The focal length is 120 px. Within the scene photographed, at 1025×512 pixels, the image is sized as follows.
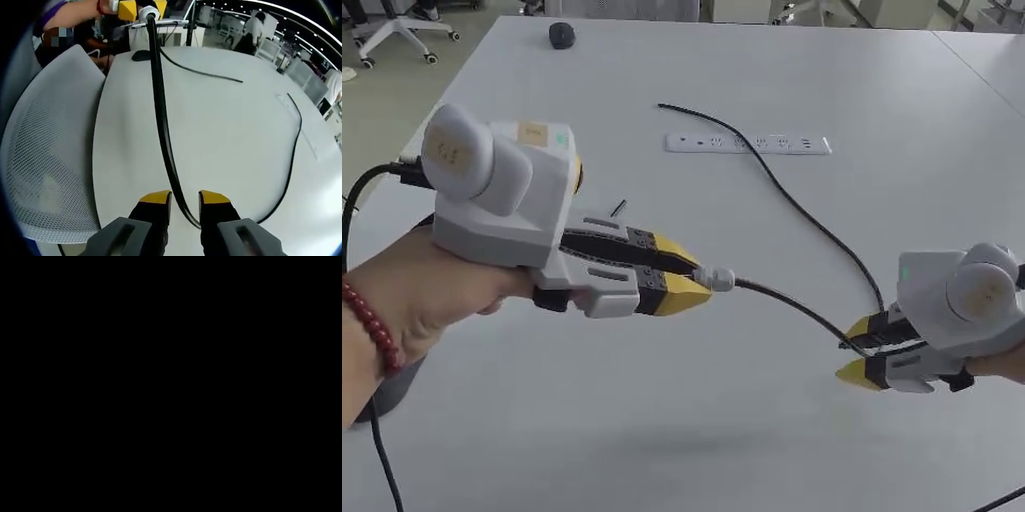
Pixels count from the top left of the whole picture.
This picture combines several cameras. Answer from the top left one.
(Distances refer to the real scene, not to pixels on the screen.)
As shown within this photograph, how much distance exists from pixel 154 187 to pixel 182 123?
12.4 cm

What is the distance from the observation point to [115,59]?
1.446 feet

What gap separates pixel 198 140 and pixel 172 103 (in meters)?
0.101

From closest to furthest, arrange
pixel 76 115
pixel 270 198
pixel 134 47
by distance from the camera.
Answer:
1. pixel 270 198
2. pixel 76 115
3. pixel 134 47

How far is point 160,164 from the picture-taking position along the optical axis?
18.0cm

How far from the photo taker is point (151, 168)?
6.90 inches

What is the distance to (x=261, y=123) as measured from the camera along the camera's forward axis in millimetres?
237

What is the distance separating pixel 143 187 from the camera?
0.514ft

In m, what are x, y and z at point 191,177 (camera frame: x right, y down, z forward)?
(0.029, 0.073, 0.168)

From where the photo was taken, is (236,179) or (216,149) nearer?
(236,179)

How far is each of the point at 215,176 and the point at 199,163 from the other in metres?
0.033

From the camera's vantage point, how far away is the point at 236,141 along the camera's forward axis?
0.206 meters

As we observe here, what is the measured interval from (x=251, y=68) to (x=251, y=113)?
387mm

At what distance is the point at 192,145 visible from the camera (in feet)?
0.658

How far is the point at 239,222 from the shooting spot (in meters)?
0.045

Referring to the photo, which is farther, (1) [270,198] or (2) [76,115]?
(2) [76,115]

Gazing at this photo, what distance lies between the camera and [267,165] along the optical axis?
0.570ft

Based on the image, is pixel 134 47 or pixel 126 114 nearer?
pixel 126 114

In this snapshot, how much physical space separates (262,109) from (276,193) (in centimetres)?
22.7

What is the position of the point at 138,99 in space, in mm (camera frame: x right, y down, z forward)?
(-74, -64, 268)

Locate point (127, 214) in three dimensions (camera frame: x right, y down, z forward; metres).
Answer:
(-0.063, 0.118, 0.131)

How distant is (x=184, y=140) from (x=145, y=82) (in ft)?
0.654

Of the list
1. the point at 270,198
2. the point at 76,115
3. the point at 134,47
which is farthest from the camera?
the point at 134,47
